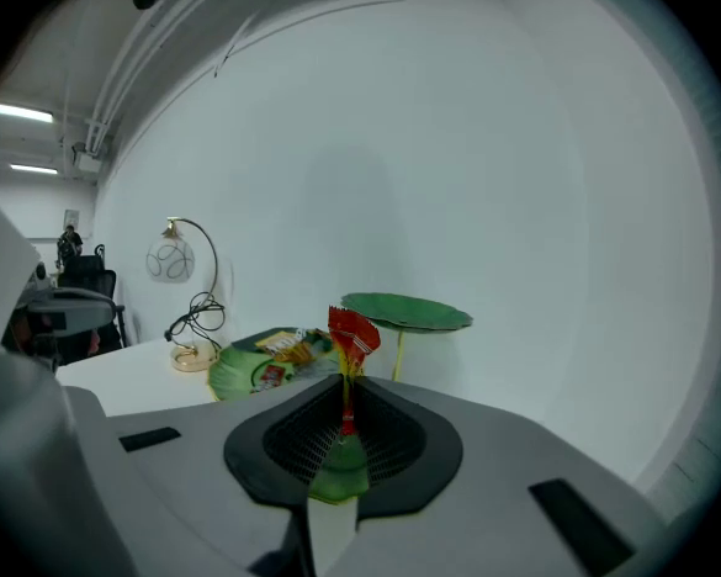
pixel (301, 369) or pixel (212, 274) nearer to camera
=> pixel (301, 369)
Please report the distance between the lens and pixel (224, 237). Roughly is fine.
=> roughly 461 mm
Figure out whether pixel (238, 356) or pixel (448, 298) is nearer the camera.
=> pixel (238, 356)
